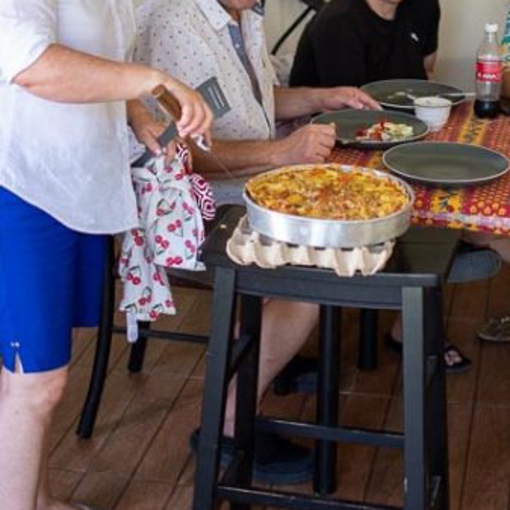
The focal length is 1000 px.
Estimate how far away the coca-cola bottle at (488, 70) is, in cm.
245.9
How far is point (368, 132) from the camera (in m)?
2.344
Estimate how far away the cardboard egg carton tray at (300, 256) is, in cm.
157.7
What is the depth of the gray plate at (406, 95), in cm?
263.1
